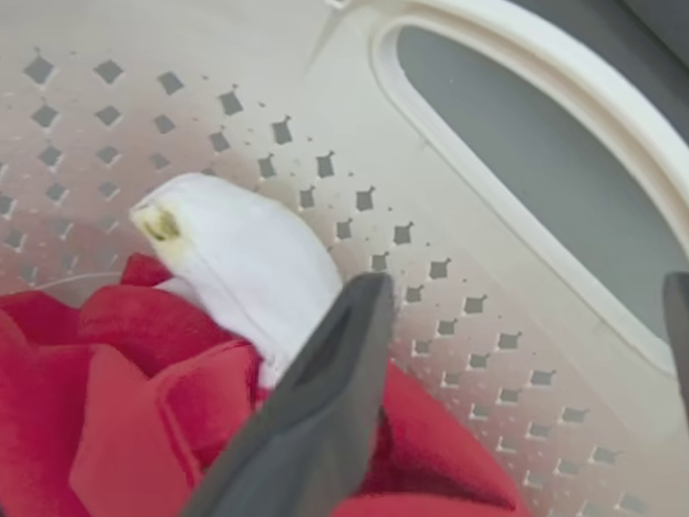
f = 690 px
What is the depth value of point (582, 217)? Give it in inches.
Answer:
12.3 in from the camera.
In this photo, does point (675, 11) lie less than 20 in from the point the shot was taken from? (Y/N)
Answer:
Y.
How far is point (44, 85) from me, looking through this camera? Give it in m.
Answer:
Maybe 0.165 m.
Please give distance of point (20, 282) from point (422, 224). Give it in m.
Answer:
Somewhere around 0.122 m.
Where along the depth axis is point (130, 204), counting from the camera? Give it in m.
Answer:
0.208 m.
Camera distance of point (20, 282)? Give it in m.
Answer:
About 0.222 m.
